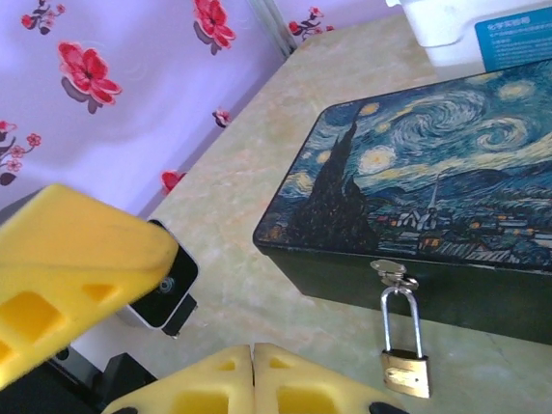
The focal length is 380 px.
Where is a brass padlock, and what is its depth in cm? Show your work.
Position in the image: (404, 368)
Edge pixels: (398, 286), (407, 394)
Span in pixels = sqrt((407 - 398)^2 + (394 - 286)^2) = 108 px
Physical span: about 7.2 cm
Depth = focal length * physical span / span in pixels = 380 * 7.2 / 108 = 25.3 cm
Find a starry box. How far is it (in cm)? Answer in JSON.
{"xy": [428, 178], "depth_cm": 25.4}
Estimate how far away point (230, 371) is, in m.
0.077
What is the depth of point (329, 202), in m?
0.295
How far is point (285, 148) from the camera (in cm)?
55.3
